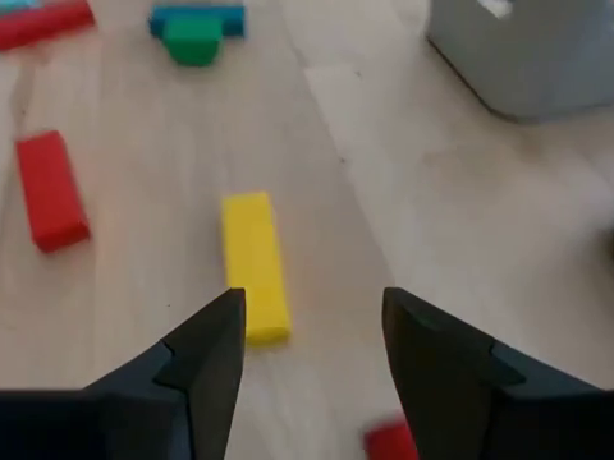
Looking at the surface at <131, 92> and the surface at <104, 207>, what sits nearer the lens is the surface at <104, 207>.
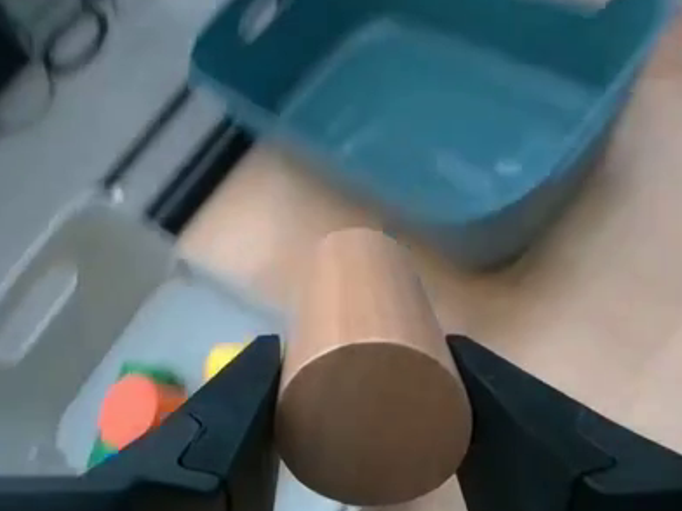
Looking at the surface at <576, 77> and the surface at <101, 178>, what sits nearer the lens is the surface at <576, 77>.
